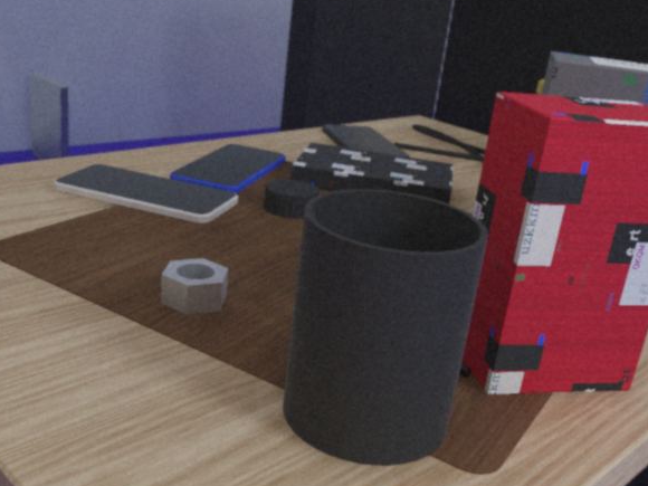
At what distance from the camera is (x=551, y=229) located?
404 mm

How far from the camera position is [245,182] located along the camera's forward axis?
72.6 centimetres

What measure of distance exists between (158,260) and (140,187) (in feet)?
0.46

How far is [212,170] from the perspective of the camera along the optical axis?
0.75 metres

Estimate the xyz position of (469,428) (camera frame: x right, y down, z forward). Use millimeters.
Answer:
(76, 96, 404)

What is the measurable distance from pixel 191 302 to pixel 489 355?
0.601 feet

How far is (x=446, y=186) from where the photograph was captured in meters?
0.74

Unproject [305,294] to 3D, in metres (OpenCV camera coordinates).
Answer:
(-0.009, 0.024, 0.359)

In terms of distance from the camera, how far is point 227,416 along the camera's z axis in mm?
391

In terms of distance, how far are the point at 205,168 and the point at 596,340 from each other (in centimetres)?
43.0

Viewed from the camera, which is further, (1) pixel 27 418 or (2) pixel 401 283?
(1) pixel 27 418

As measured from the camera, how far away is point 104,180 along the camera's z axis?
681mm

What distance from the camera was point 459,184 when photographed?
831 millimetres

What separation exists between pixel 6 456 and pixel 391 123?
81.4 centimetres

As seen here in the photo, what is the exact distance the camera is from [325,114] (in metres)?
2.35

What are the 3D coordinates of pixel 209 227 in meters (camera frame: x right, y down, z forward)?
(-0.093, -0.013, 0.628)

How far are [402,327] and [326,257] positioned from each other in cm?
4.5

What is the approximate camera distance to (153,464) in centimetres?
34.9

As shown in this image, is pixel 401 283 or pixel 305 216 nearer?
pixel 401 283

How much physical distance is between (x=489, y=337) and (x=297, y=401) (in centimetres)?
12.4
